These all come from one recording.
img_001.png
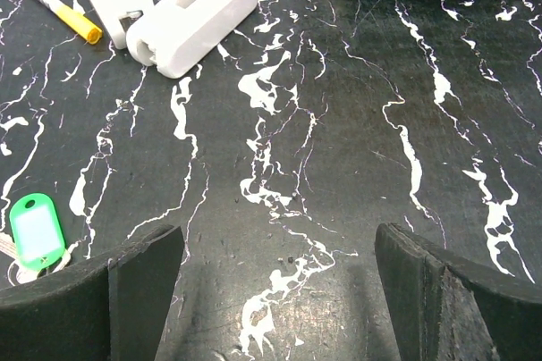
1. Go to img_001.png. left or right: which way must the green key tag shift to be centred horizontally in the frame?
right
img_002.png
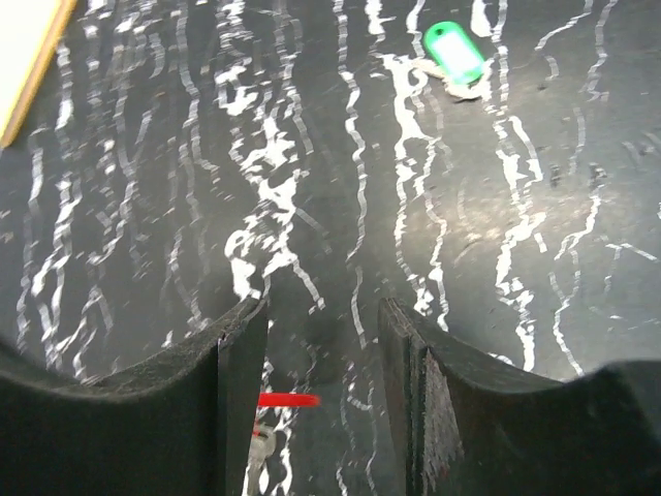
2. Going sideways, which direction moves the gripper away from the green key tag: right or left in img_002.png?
left
